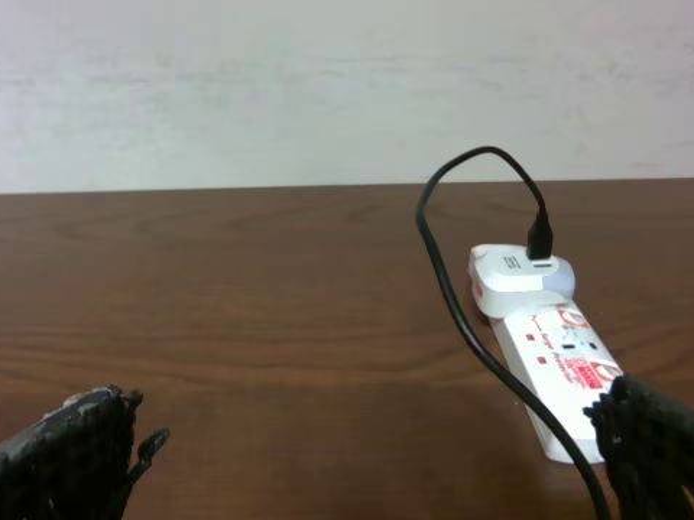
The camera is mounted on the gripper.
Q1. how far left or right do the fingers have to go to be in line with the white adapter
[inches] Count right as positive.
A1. 5

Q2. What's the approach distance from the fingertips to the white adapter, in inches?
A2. 7

